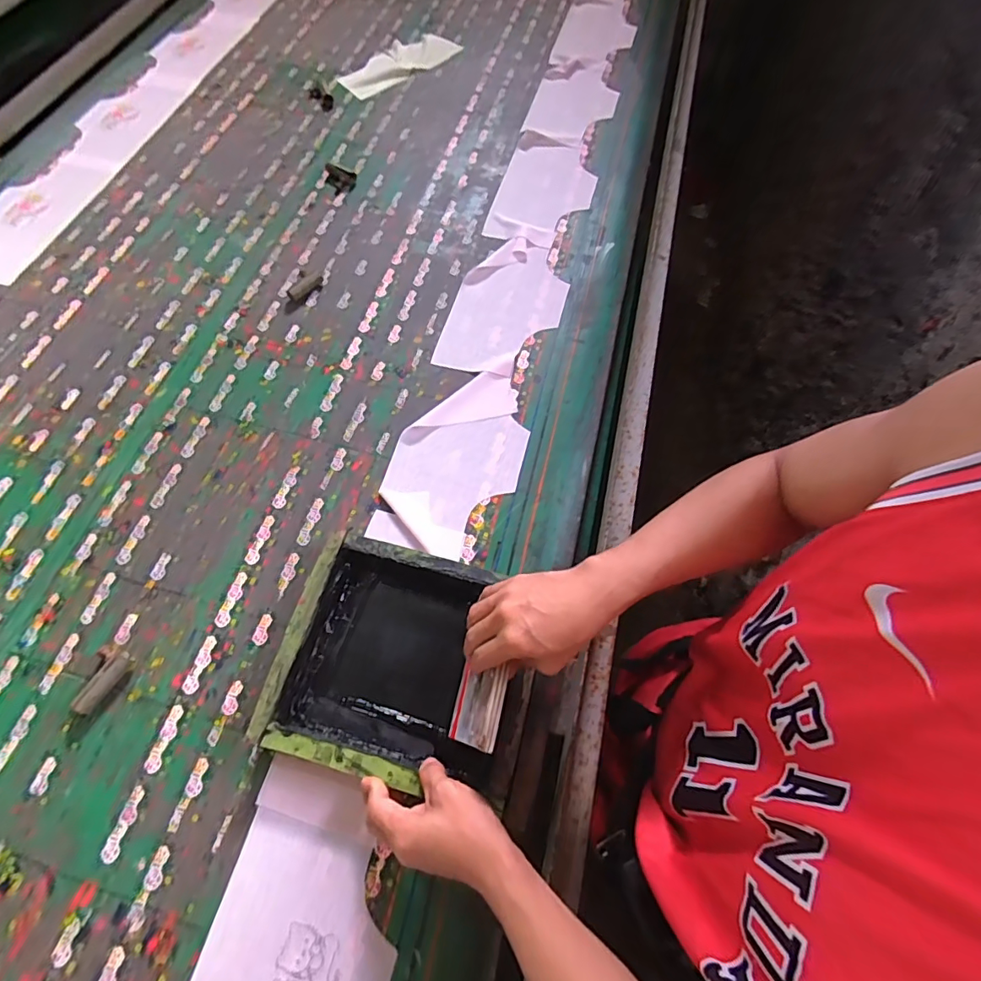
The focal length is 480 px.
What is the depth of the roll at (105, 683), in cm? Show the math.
Edge pixels: (125, 650), (76, 716)
True span ~ 8.8 cm
Span in the image = sqrt((125 - 76)**2 + (716 - 650)**2) = 82 px
Distance = focal length * true span / span in the image = 480 * 8.8 / 82 = 51.5 cm
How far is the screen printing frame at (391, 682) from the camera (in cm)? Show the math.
Edge pixels: (270, 669), (505, 744)
True span ~ 26.2 cm
Span in the image = sqrt((505 - 270)**2 + (744 - 669)**2) = 247 px
Distance = focal length * true span / span in the image = 480 * 26.2 / 247 = 50.9 cm
